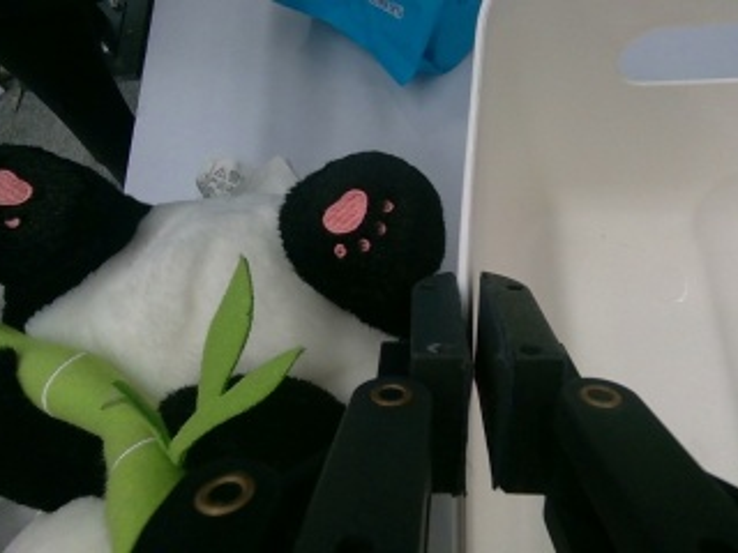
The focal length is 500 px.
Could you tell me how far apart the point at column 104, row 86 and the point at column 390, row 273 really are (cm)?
roughly 42.9 cm
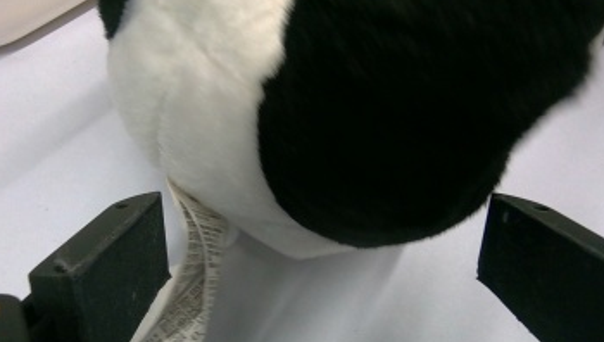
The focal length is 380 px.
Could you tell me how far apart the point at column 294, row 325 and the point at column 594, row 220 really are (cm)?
roughly 14.7 cm
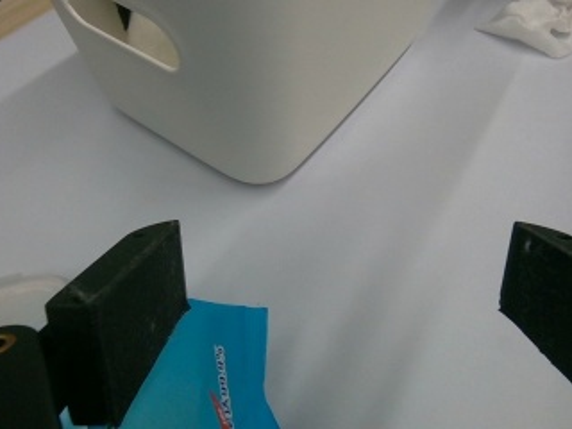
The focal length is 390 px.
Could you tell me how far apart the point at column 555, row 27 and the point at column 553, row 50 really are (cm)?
roughly 2.5 cm
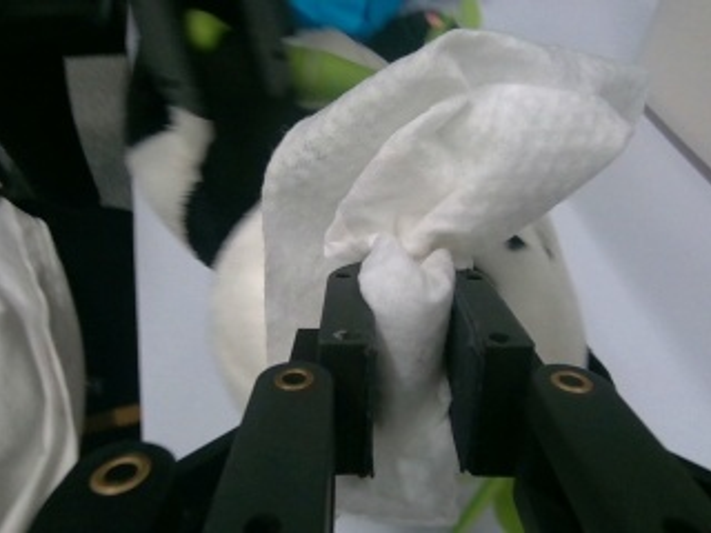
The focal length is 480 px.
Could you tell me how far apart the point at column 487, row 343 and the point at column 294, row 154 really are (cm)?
roughly 4.9 cm
